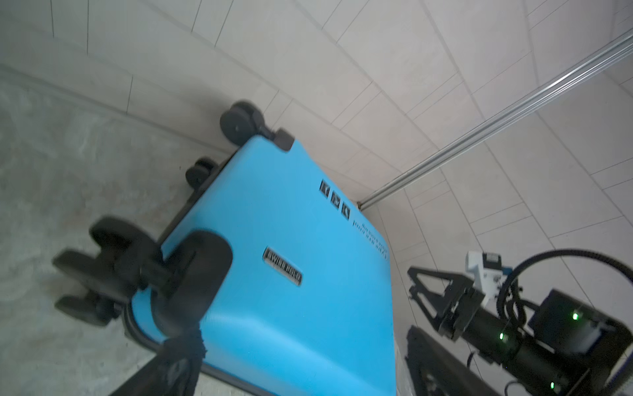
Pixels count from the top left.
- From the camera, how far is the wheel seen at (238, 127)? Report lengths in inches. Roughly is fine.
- The camera is separated from the wheel seen at (238, 127) by 14 inches.
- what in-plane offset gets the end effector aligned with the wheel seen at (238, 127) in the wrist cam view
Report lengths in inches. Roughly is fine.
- The horizontal and vertical correction to target the wheel seen at (238, 127) is 4 inches left and 2 inches up.
